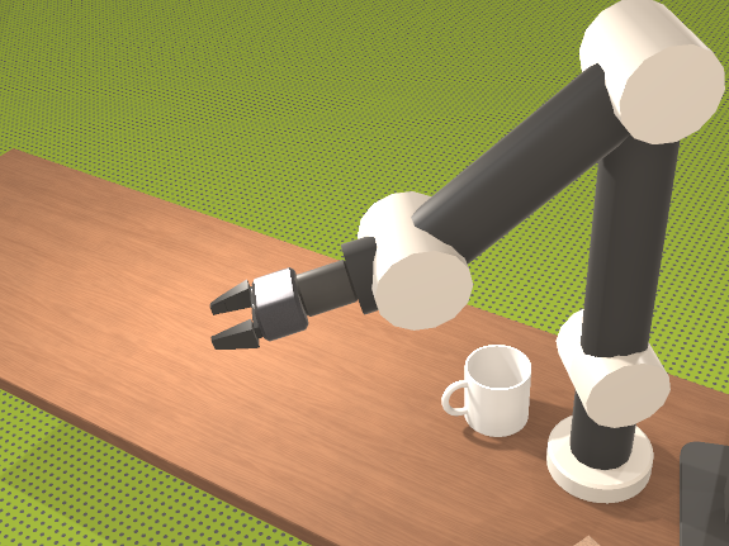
Which one is closer to the lens, pixel 634,316 or the mug located at 493,403, in this image?
Pixel 634,316.

How far is pixel 251,425 from me, looking through this camera, in m?
1.44 metres.

How far does pixel 241,346 lie from the point of view of this shot, in m?
1.05 metres.

